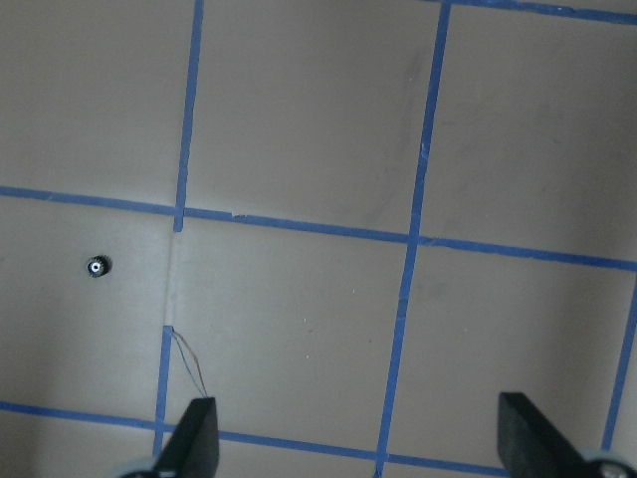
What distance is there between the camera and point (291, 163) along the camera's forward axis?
0.465 m

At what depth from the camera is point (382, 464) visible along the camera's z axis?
1.597ft

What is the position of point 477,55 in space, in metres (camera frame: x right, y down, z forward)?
(0.150, -0.177, 0.451)

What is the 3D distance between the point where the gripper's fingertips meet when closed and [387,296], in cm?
31.8

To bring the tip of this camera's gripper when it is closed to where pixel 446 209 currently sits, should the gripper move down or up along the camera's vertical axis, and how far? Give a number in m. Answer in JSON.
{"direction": "up", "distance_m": 0.087}

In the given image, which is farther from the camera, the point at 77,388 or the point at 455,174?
the point at 77,388

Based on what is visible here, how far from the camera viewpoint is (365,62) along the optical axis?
45.5 centimetres

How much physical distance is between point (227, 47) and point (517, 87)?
0.289m

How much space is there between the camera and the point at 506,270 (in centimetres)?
46.7

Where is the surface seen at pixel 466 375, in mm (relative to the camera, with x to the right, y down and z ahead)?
(147, 145, 477)

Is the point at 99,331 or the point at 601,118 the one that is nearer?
the point at 601,118

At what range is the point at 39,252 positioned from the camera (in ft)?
1.576

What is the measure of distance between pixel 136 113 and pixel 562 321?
48.2cm

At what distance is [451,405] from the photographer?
48.0 cm

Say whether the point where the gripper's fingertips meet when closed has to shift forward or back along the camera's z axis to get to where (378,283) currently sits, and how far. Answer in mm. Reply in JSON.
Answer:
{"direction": "forward", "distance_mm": 313}

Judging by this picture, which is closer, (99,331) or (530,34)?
(530,34)

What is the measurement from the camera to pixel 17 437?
19.60 inches

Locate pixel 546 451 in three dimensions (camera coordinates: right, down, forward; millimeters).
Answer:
(55, 54, 114)

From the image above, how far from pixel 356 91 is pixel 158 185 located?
222mm

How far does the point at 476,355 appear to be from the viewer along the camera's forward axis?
0.475m

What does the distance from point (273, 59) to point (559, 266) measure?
0.355 metres

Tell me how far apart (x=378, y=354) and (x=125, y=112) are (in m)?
0.358

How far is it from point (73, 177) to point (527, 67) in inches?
18.51

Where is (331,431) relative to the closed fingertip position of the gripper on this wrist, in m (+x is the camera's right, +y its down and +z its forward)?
(-0.003, 0.147, 0.326)

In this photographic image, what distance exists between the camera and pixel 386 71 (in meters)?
0.455
